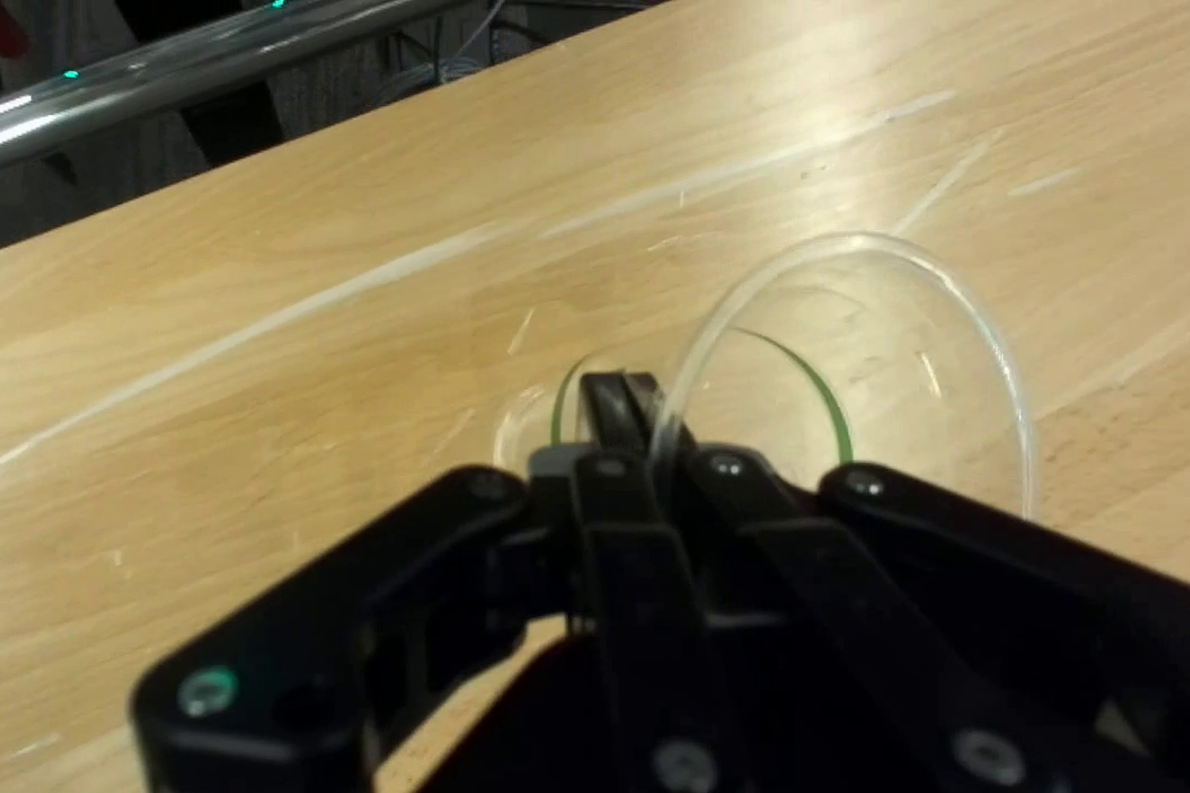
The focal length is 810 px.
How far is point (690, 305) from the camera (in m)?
0.314
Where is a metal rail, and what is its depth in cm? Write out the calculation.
Pixel: (181, 70)
Edge pixels: (101, 61), (122, 120)
Size in the image = √((122 - 101)² + (120 - 61)²) = 63 px
True size ≈ 2.4 cm
Depth = focal length × true size / size in the image = 810 × 2.4 / 63 = 30.9 cm
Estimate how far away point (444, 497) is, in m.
0.118
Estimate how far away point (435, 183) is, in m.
0.311
